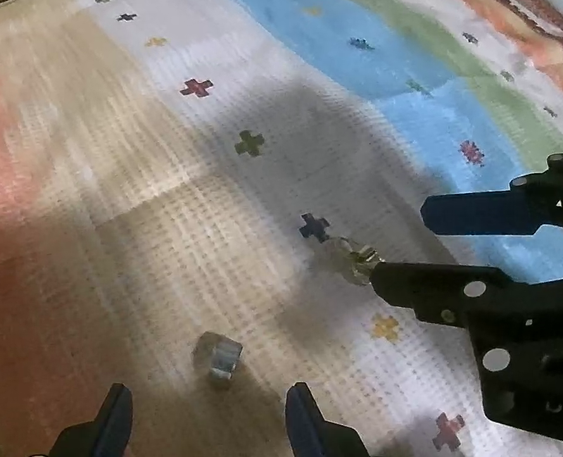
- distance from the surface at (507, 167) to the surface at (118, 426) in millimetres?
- Close to 279 millimeters.
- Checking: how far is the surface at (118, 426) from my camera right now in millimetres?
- Depth: 88 millimeters.
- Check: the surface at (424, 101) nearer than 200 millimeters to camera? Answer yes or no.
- No.
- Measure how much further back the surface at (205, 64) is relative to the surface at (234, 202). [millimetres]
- 51 millimeters farther.
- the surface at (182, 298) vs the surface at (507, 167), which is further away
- The surface at (507, 167) lies farther out.
